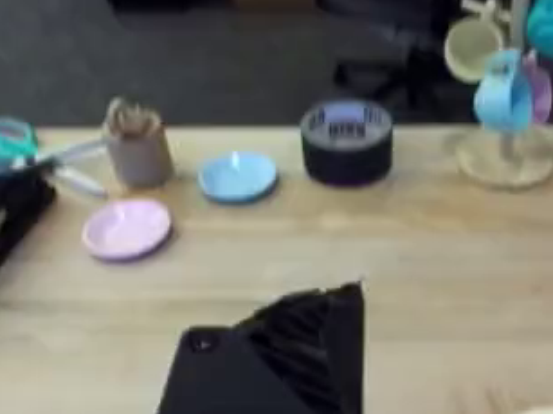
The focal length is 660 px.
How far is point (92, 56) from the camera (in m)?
2.836
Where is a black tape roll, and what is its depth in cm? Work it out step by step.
Position in the image: (346, 126)
Edge pixels: (303, 144), (391, 144)
Apparent span = 391 − 303 = 88 px
Actual span ≈ 8.8 cm
Distance from the camera = focal length × actual span ÷ apparent span = 660 × 8.8 ÷ 88 = 66.0 cm
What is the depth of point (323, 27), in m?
2.991
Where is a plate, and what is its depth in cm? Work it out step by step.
Position in the image: (126, 229)
Edge pixels: (83, 240), (170, 219)
Apparent span = √((170 − 83)² + (240 − 219)²) = 89 px
Actual span ≈ 7.9 cm
Distance from the camera = focal length × actual span ÷ apparent span = 660 × 7.9 ÷ 89 = 58.6 cm
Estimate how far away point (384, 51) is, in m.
2.810
